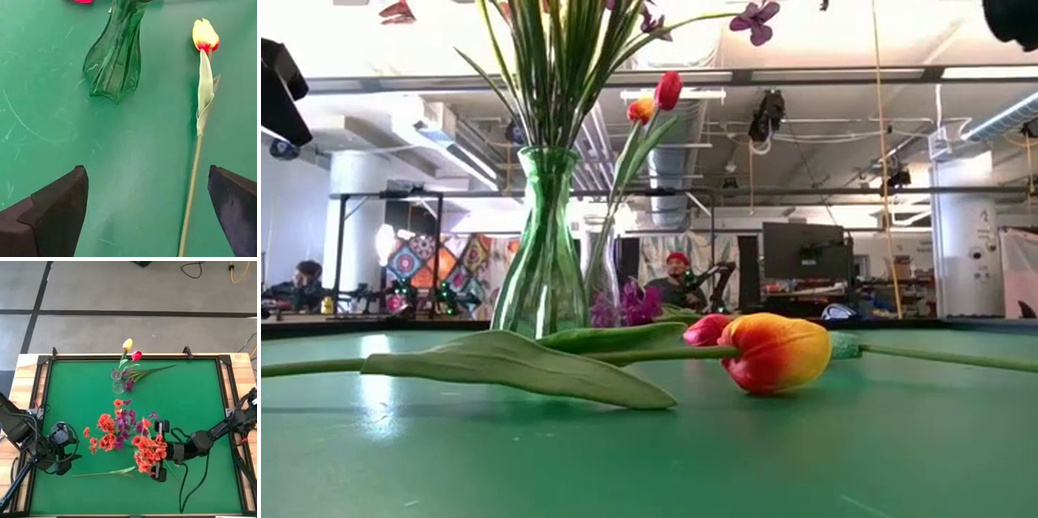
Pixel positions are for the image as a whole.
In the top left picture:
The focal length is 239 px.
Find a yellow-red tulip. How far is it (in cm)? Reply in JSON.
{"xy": [205, 36], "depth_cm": 30.8}
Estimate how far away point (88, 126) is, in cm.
26.0
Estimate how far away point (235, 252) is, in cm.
8.5
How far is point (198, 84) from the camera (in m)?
0.313
